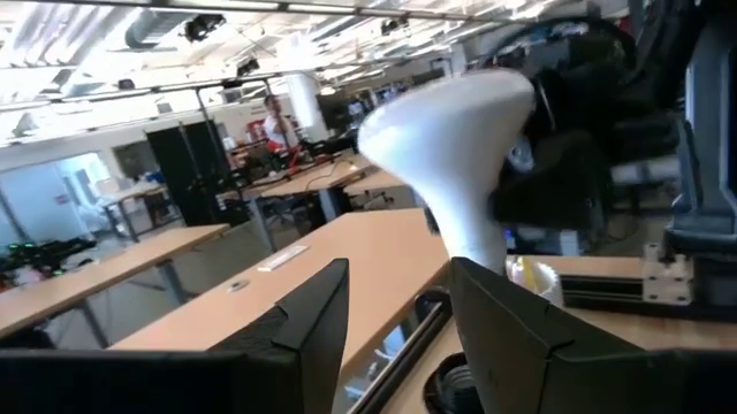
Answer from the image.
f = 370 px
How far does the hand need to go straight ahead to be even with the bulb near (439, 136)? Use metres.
0.09

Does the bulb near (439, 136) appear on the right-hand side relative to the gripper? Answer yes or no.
Yes.

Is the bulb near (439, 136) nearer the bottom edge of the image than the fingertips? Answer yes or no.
No.

